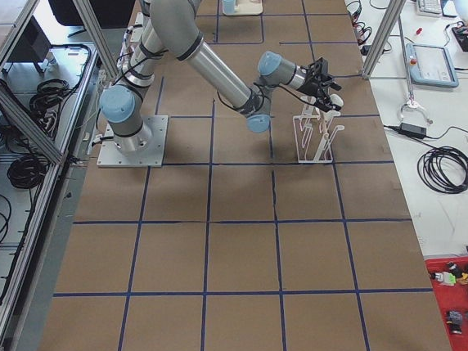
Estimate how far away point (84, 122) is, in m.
2.315
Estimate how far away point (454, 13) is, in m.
1.764
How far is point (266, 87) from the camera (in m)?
1.027
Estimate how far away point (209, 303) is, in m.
0.932
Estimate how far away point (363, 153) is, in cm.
119.7
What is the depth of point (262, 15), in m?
1.645
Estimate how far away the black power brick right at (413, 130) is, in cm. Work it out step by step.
Physical span ≈ 12.2 cm
Edge pixels: (399, 127), (427, 134)
Span in the image = √((427 − 399)² + (134 − 127)²) = 29 px
Focal length ≈ 300 px
Depth = focal length × physical span / span in the image = 300 × 12.2 / 29 = 126.2 cm
